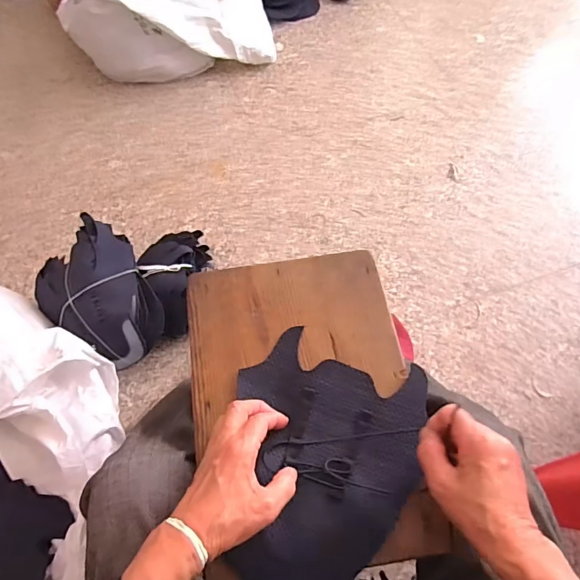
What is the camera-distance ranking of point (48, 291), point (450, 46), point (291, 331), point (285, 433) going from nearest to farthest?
1. point (285, 433)
2. point (291, 331)
3. point (48, 291)
4. point (450, 46)

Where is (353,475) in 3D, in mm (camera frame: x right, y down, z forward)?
(61, 178, 409)

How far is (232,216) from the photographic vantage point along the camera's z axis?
1085 millimetres

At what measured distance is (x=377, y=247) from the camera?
103.5 cm

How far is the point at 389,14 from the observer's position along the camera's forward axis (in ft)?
4.774

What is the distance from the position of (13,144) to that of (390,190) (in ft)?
3.255

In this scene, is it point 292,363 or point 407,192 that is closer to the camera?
point 292,363

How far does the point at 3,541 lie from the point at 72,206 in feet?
2.504

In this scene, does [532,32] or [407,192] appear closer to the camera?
[407,192]

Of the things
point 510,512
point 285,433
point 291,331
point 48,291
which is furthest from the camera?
point 48,291

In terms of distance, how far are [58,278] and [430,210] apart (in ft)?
2.767

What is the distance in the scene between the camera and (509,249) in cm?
102.1

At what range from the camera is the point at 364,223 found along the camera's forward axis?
3.496 ft

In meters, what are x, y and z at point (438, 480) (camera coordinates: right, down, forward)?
(0.121, 0.156, 0.347)

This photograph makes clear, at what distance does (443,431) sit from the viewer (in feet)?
1.239

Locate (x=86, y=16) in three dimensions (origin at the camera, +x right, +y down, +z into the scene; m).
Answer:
(-0.512, -0.686, 1.143)

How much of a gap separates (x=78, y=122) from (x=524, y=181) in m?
1.187

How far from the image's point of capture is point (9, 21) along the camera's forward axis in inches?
56.50

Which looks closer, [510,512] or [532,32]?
[510,512]

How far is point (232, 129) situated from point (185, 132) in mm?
129

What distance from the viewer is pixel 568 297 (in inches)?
37.50

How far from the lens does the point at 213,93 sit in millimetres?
1291

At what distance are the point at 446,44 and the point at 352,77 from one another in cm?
33.2
